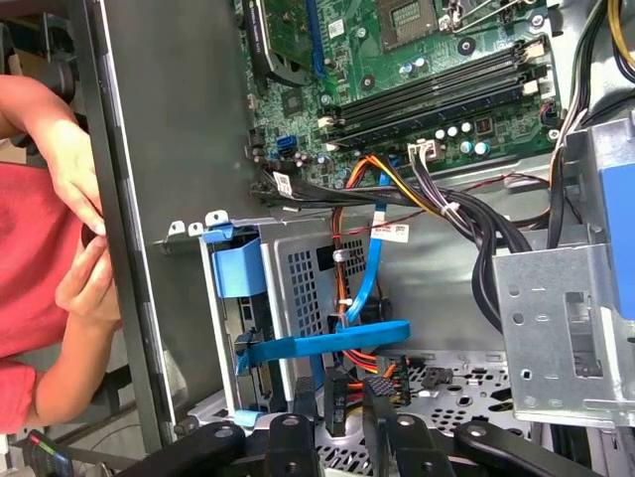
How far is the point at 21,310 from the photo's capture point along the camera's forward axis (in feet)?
2.082

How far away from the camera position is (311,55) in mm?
316

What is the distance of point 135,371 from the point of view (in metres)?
0.244

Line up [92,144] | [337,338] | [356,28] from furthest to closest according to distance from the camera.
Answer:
[356,28] → [92,144] → [337,338]

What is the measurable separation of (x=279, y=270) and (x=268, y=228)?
0.025 meters

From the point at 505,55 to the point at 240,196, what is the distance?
0.225m

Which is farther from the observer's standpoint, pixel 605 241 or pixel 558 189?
pixel 558 189

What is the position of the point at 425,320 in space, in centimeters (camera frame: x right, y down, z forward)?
(9.1, 6.4, 32.5)

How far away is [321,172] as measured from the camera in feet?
1.115

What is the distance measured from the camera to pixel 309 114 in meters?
0.341

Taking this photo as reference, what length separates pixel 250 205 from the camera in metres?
0.355

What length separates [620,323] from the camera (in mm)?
123

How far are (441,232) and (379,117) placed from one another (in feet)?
0.332

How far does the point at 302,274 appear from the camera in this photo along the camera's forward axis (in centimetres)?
24.2

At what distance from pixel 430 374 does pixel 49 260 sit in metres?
0.676

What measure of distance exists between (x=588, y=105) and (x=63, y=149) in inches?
22.02

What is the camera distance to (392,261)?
33.4 centimetres

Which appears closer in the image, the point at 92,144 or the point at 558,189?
the point at 558,189

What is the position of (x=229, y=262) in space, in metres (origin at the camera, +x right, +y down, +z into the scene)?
(-0.047, 0.011, 0.215)

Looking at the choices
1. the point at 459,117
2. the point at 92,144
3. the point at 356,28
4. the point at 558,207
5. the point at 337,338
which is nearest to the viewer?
the point at 337,338

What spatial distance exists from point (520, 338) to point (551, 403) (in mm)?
24

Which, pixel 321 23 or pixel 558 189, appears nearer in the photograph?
pixel 558 189

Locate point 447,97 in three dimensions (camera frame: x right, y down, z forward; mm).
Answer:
(94, -102, 277)
